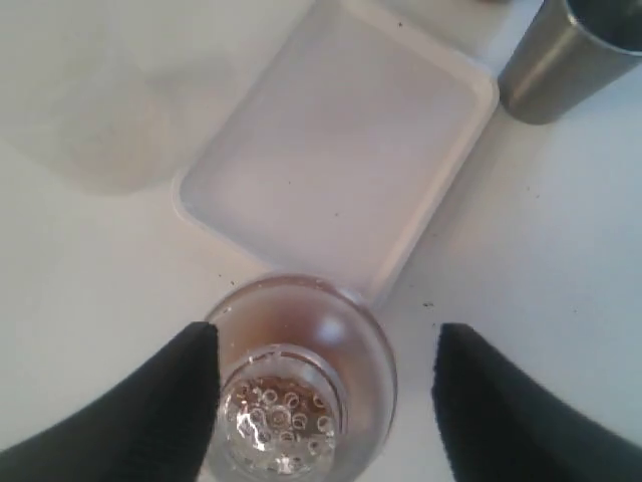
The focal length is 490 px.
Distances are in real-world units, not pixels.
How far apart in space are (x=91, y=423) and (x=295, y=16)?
1.386ft

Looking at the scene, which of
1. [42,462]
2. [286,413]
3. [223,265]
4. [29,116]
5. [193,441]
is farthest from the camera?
[223,265]

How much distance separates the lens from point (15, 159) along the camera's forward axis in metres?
0.392

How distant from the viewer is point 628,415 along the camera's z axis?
364mm

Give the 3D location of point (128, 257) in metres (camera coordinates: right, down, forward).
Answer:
(-0.145, 0.029, 0.377)

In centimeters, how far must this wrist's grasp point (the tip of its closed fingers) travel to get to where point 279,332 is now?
5.5

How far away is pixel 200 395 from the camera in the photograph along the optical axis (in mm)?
101

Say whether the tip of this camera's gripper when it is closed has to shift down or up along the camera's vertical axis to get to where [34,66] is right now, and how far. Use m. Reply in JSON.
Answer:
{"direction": "up", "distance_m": 0.114}

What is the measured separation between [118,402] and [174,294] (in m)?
0.302

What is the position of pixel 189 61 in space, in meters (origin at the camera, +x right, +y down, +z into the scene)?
(-0.111, -0.134, 0.424)

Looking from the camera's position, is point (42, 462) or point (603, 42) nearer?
point (42, 462)

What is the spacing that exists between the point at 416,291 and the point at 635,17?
245 millimetres

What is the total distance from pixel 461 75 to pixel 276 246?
22.0 cm

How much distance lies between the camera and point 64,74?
26.8cm

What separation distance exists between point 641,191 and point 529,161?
3.79 inches

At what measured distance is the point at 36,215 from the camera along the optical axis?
0.381m

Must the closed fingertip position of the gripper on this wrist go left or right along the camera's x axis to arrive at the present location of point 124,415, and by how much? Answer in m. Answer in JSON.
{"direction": "left", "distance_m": 0.031}

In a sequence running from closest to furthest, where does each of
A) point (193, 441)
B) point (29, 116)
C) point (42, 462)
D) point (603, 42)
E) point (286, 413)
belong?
point (42, 462) → point (193, 441) → point (286, 413) → point (29, 116) → point (603, 42)

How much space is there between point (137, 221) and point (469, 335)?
32.7 cm

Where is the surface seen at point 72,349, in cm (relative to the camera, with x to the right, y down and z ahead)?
(-17.6, 9.4, 35.7)

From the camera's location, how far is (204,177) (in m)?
0.395

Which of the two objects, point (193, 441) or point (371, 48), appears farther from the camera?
point (371, 48)

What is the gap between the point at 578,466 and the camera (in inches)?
2.49

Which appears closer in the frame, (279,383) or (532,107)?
(279,383)

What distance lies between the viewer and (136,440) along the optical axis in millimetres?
71

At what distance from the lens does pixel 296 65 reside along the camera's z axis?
42.7 cm

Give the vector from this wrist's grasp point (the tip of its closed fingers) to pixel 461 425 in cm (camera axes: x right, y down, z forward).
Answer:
(2.7, 1.0, -1.9)
